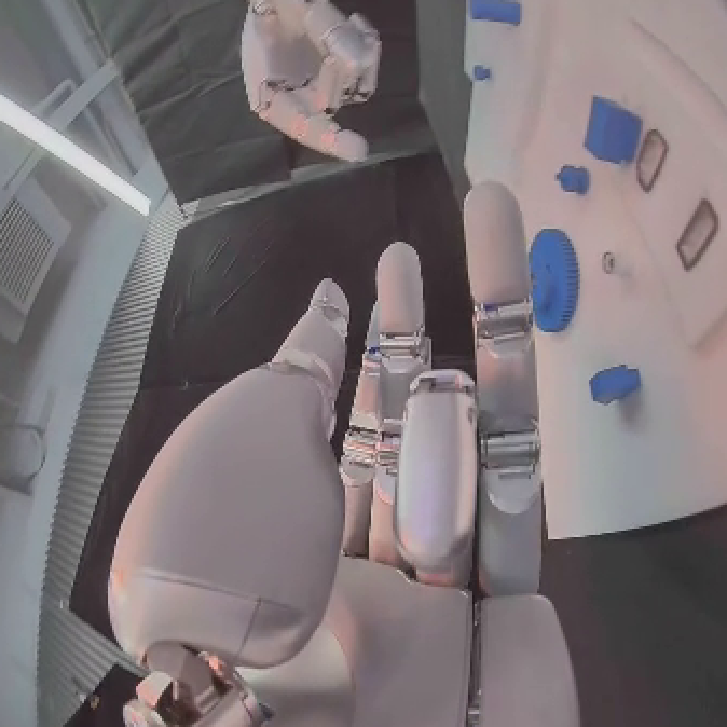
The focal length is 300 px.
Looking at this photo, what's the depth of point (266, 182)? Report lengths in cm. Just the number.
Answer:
119.3
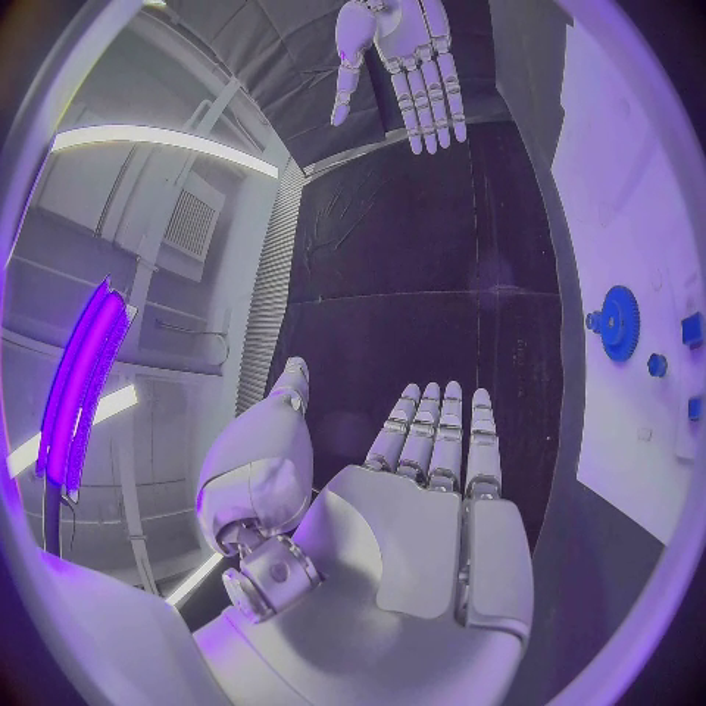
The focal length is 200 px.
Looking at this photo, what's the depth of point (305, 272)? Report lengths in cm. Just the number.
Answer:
106.1
